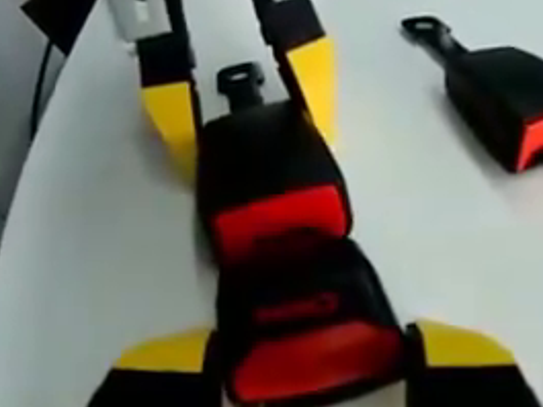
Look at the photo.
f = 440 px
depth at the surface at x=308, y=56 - 179 millimetres
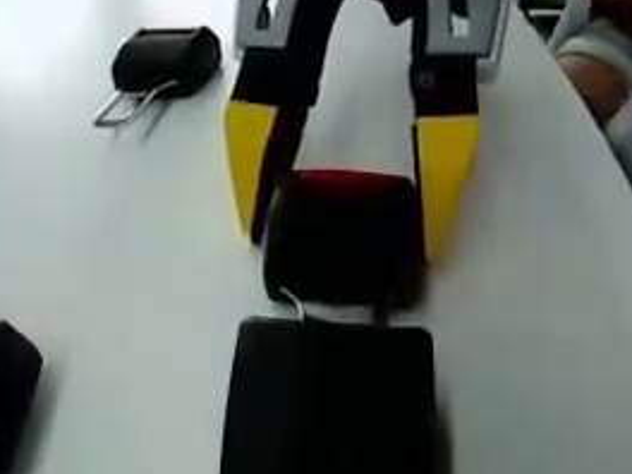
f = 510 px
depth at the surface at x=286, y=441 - 95 millimetres
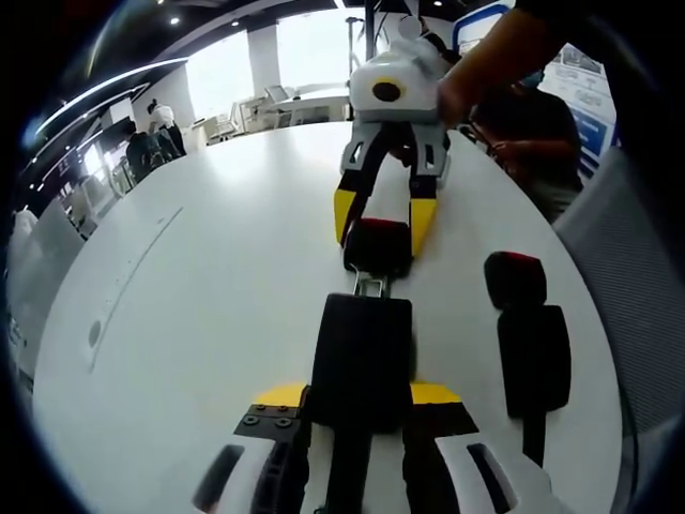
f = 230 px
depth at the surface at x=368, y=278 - 169 millimetres
